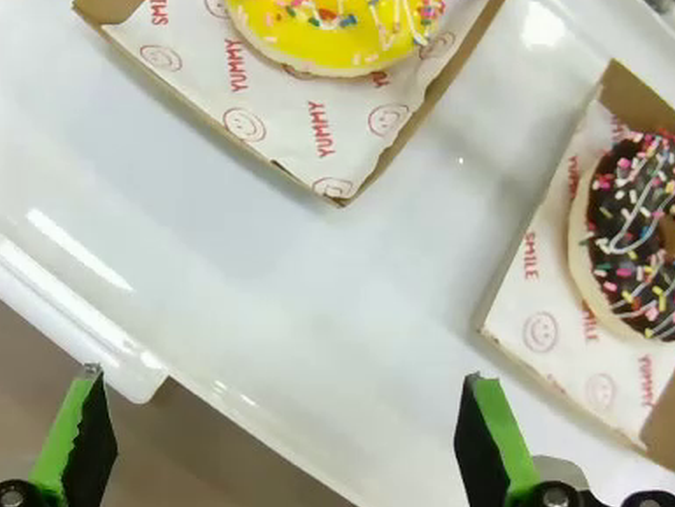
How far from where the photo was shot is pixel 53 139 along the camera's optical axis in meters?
0.231

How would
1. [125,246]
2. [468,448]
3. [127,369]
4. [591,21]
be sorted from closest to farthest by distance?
[468,448], [127,369], [125,246], [591,21]

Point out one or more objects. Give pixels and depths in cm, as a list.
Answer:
- chocolate sprinkled donut (651, 235): 24.7 cm

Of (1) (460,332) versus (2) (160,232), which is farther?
(1) (460,332)

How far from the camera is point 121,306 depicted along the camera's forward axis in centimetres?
23.1

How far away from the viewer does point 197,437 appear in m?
0.241

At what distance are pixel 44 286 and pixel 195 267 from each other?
0.193ft

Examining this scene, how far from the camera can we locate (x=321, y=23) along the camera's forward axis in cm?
23.1

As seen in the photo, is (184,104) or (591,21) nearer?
(184,104)

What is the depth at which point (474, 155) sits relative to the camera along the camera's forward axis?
0.902 ft

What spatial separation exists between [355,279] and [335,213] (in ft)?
0.092

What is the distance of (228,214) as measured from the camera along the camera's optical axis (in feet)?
0.809

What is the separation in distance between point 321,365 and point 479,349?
69mm

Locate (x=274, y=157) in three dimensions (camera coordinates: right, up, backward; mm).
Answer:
(-24, 37, -242)

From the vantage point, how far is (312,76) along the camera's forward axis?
25.1 cm

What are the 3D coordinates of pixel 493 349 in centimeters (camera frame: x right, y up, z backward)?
(6.8, -4.2, -26.7)

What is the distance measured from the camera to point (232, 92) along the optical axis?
0.810ft

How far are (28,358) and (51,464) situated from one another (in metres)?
0.142
